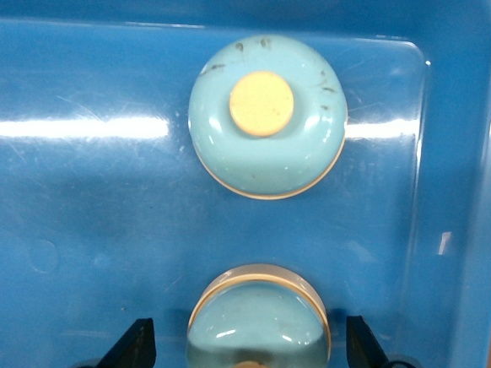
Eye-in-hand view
Prompt: Looking from the pale blue bell in the image, is the blue tray at column 77, row 219 up or down?
Response: Down.

Prompt: Are the fingers to the left of the blue tray at column 77, row 219?
Response: No.

Prompt: In the photo, is the blue tray at column 77, row 219 further right or further left than the pale blue bell?
Response: Left.

Prompt: Judging by depth from the camera, is the blue tray at column 77, row 219 closer or farther than the pale blue bell?
Response: Farther.

